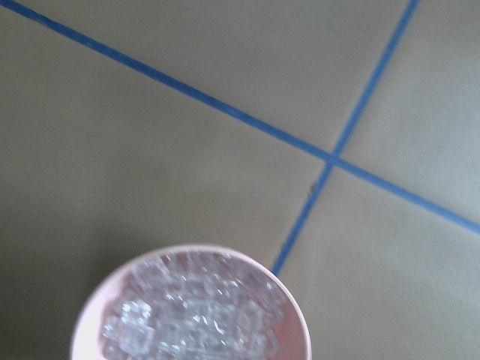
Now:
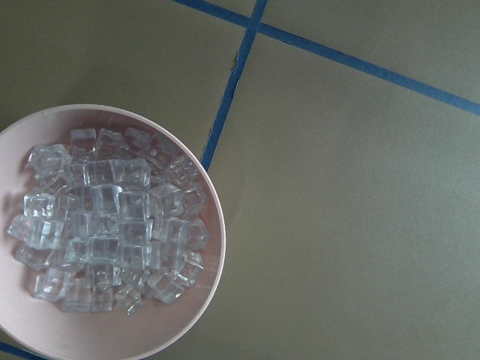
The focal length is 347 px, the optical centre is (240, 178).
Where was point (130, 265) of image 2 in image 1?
out of view
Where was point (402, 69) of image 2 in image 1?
[453, 209]
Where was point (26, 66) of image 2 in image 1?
[127, 172]
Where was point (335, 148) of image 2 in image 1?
[389, 271]
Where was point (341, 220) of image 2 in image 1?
[387, 334]
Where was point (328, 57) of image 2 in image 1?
[392, 193]
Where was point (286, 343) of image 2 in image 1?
out of view
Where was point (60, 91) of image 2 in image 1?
[154, 197]
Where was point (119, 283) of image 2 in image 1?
out of view
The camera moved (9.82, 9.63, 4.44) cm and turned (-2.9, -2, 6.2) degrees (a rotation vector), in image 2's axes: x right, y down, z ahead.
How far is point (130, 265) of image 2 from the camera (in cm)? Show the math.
Same point in image 1: out of view, so can't triangulate
Estimated depth ~ 30.6 cm
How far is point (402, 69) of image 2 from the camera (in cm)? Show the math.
Same point in image 1: (453, 209)
Lens distortion: small
Corrected for the turn = (453, 209) rotated by (2.9, 2, -6.2) degrees = (471, 168)
Shift in y = 168 - 69 = 99 px
Pixels from centre = 168 - 178 = -10 px
Depth = (focal length * move down - pixels from centre * move ahead) / shift = (347 * 9.63 - (-10) * 4.44) / 99 = (3341.61 - (-44.4)) / 99 = 3386.01 / 99 = 34.2 cm
